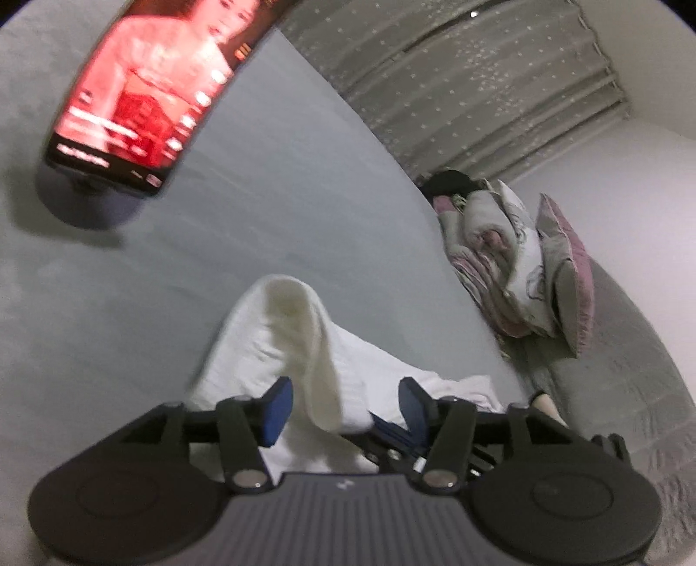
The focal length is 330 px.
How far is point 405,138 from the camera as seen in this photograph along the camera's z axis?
2140 millimetres

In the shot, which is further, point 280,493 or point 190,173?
point 190,173

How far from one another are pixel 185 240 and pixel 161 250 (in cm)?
2.3

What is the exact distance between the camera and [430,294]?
24.98 inches

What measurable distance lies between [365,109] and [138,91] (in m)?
2.344

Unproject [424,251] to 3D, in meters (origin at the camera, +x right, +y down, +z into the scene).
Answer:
(0.197, -0.131, 0.791)

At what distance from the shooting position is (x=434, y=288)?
68.6cm

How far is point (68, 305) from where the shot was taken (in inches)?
4.30

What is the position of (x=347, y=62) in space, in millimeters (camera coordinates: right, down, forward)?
(12, -1706, 1817)

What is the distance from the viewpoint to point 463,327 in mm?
746

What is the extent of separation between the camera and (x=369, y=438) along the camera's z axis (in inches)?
6.66

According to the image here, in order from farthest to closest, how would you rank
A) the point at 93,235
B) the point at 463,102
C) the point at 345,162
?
the point at 463,102 > the point at 345,162 > the point at 93,235

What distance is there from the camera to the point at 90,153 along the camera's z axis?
0.100 m

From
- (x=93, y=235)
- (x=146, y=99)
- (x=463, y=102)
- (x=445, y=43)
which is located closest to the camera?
(x=146, y=99)

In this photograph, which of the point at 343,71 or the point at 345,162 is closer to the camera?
the point at 345,162

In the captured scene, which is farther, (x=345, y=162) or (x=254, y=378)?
(x=345, y=162)

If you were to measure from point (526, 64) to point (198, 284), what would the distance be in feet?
8.802

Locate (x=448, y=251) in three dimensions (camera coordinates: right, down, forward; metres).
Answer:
(0.375, -0.194, 1.139)

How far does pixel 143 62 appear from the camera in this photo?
9.1 cm

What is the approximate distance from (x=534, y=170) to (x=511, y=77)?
0.790 meters

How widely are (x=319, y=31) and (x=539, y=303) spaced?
2.203 meters

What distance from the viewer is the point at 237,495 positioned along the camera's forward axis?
0.178 feet

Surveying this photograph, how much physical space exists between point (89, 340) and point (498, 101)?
2.623 metres
